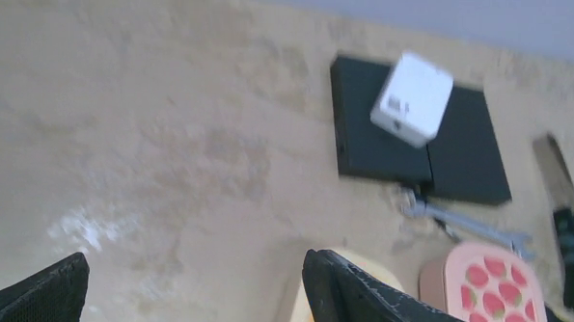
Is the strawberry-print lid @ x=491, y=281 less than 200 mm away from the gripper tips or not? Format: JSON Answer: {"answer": false}
